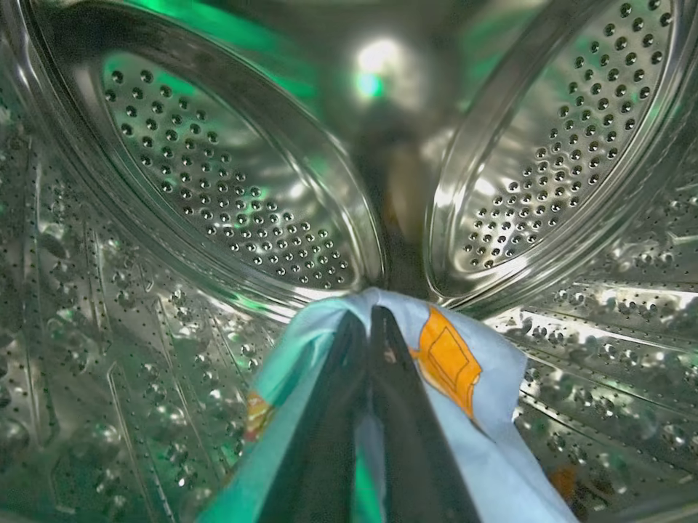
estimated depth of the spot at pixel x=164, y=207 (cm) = 33.6
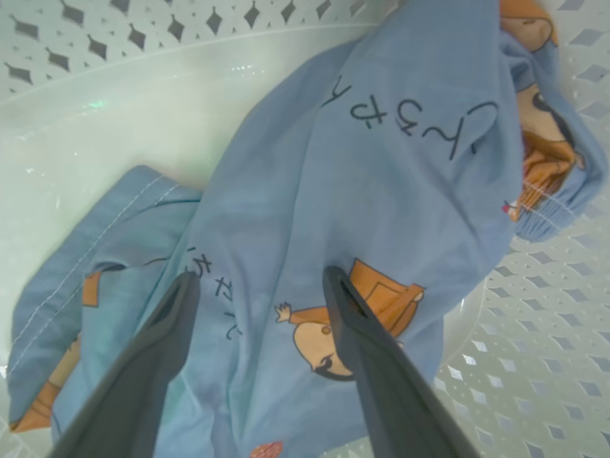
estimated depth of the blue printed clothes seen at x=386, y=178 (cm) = 9.3
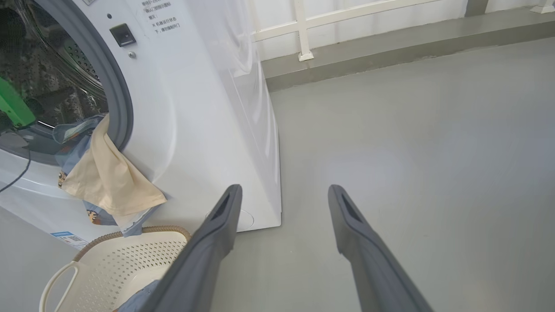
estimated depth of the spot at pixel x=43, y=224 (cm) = 48.3
